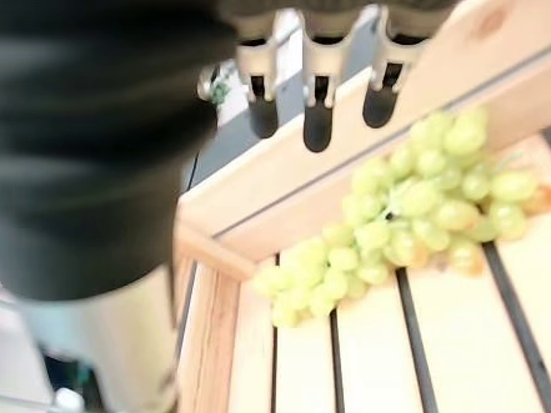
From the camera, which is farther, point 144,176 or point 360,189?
point 360,189

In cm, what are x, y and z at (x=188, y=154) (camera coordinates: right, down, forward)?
(-1.4, -0.8, 6.1)

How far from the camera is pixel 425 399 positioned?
264mm

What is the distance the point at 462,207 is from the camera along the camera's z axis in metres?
0.27

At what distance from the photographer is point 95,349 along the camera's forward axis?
0.07 meters

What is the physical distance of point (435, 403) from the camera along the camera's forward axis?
0.26m

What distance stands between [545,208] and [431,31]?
0.21 meters

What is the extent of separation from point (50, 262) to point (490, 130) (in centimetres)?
31.7

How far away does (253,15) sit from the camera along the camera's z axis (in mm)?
71

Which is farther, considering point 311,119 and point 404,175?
point 404,175

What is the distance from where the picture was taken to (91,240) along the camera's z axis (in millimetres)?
60

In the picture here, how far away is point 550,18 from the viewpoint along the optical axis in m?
0.25

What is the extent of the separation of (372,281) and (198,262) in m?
0.19

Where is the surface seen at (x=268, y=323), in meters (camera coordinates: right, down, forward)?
(-0.008, 0.122, 0.402)

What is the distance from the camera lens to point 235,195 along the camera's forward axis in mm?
383

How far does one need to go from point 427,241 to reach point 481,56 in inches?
5.06

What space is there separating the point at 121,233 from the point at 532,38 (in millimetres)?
295

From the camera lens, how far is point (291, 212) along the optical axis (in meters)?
0.39

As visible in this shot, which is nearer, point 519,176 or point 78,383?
point 78,383

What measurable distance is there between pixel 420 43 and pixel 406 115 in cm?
18.5

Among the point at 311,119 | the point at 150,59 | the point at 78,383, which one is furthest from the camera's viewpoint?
the point at 311,119

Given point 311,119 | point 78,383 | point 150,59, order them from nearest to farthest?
1. point 150,59
2. point 78,383
3. point 311,119

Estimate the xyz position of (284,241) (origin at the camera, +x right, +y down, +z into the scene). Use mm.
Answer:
(9, 38, 420)
